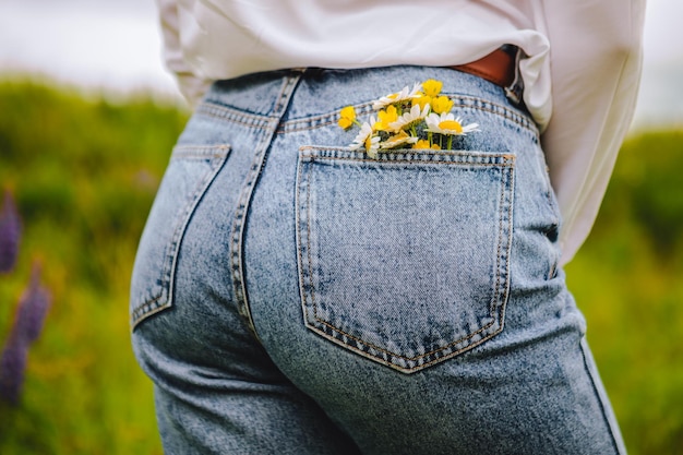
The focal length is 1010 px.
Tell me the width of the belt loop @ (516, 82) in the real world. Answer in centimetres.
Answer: 1.3 centimetres.
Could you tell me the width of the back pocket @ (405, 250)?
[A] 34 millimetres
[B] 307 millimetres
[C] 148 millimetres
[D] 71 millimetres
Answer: [C]
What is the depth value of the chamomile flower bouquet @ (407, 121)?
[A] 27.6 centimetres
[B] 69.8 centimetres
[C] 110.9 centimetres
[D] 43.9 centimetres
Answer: [B]
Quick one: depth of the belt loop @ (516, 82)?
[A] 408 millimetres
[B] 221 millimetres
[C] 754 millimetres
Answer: [C]
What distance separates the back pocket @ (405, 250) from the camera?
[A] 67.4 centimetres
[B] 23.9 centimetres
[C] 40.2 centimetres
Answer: [A]
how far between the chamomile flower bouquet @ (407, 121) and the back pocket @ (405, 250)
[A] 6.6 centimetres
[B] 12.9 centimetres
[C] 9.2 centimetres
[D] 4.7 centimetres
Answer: [C]
